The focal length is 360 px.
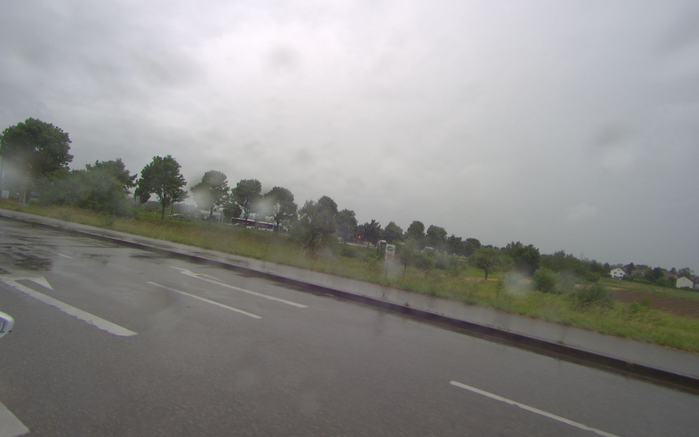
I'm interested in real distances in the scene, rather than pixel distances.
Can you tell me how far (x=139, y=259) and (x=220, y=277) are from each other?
2.83m

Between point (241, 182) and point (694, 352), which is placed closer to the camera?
point (694, 352)

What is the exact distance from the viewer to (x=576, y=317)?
28.6 ft

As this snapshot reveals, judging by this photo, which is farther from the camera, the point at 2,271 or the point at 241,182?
the point at 241,182

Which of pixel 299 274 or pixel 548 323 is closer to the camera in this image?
pixel 548 323

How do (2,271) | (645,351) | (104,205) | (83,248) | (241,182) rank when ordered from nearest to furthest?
(2,271) → (645,351) → (83,248) → (104,205) → (241,182)

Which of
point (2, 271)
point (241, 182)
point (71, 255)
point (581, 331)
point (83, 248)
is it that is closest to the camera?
point (2, 271)

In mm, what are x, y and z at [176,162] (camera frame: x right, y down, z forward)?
(-28203, -10136, 57925)

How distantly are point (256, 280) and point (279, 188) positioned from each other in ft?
233

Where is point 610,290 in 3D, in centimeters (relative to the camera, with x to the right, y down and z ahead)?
(2504, 580, 3467)

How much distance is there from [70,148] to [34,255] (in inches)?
1776

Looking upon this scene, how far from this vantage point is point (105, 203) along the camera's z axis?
39027 mm

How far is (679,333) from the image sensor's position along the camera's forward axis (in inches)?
323

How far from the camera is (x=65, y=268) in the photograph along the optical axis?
751 centimetres

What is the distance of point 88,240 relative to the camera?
44.7 feet

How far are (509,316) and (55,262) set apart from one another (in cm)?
1033

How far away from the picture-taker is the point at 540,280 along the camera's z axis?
6243 centimetres

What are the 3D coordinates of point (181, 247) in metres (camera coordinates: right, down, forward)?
(-6.44, 0.69, 13.62)

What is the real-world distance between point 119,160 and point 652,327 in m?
59.0

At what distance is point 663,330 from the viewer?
852 cm

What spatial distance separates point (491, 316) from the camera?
817 cm

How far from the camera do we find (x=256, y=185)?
72.3 m

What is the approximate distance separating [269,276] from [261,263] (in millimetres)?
2762
